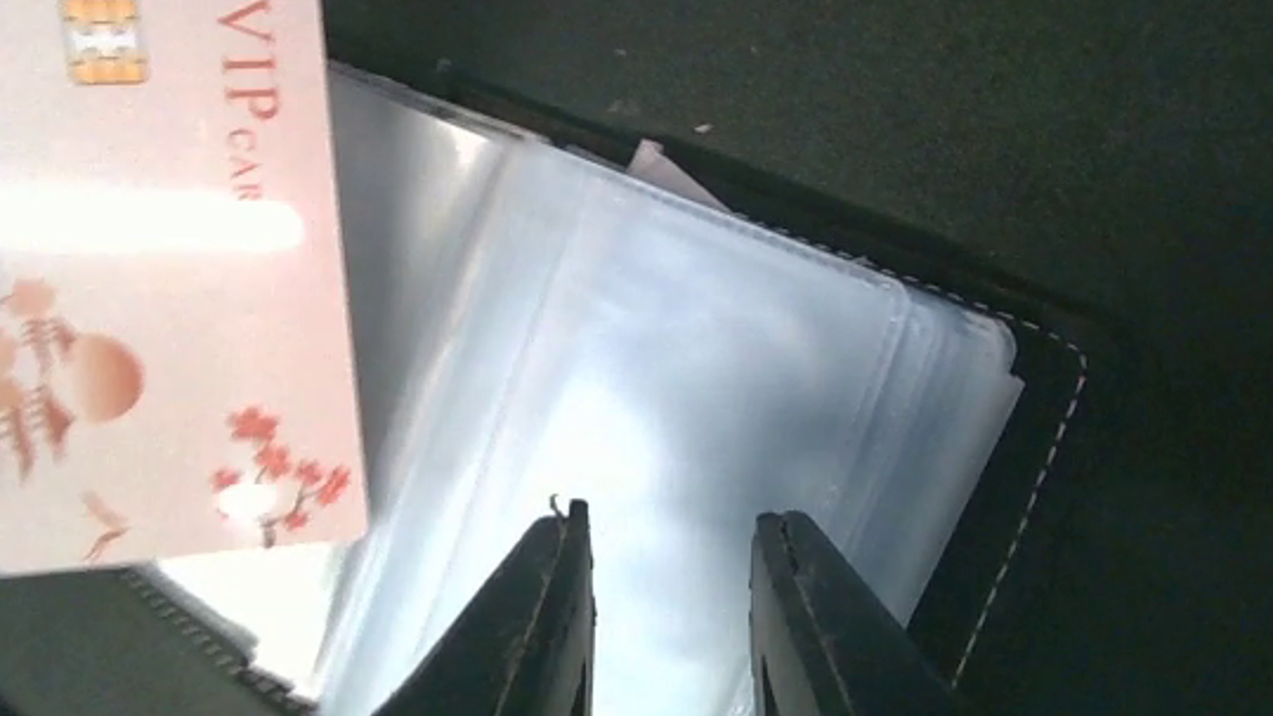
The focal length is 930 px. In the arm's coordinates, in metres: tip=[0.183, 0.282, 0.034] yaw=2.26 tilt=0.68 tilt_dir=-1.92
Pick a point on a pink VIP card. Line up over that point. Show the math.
Pink VIP card: at (138, 265)
Spot straight below the gripper: (722, 535)
Offset right in the image: about -0.069 m
Offset up in the image: about 0.032 m
Image right, in the arm's axes = (cos(yaw), sin(yaw)) = (cos(2.26), sin(2.26)) = (-0.636, 0.772)
Image up, in the arm's axes = (-sin(yaw), cos(yaw)) = (-0.772, -0.636)
Move = offset right * image right + offset up * image up = -0.069 * (-0.636, 0.772) + 0.032 * (-0.772, -0.636) = (0.019, -0.074) m
Target = tip + move = (0.183, 0.282) + (0.019, -0.074) = (0.202, 0.208) m
Distance to move = sqrt(0.019^2 + (-0.074)^2) = 0.076 m
Already lined up (within 0.02 m)? 0.076 >= 0.02, so no
